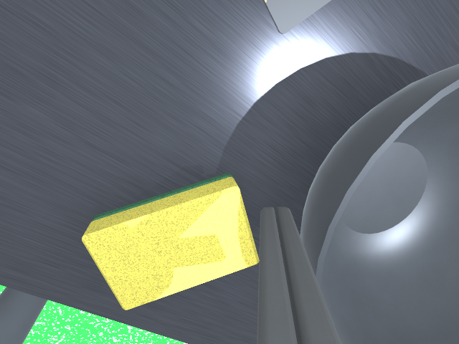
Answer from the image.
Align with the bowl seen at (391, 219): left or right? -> right
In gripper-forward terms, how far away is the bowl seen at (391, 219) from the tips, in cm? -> 4.8
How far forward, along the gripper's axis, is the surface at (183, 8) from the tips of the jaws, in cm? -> 8.8
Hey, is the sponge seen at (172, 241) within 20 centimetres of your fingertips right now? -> yes
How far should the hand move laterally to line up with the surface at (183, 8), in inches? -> 1.6 to the left
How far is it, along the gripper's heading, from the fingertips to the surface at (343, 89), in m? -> 0.085
